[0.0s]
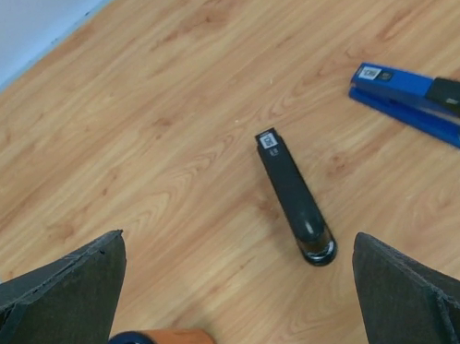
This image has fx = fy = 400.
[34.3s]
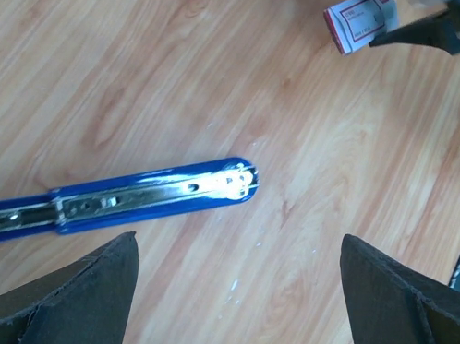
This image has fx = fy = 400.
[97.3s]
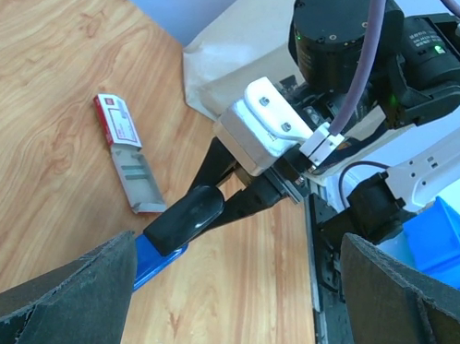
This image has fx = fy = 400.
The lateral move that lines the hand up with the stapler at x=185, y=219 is 3.9 cm to the left.
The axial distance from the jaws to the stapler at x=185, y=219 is 8.9 cm.
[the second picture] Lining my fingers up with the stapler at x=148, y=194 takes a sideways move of 6.2 cm to the left.
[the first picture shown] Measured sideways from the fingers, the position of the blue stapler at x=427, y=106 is 17.8 cm to the right.
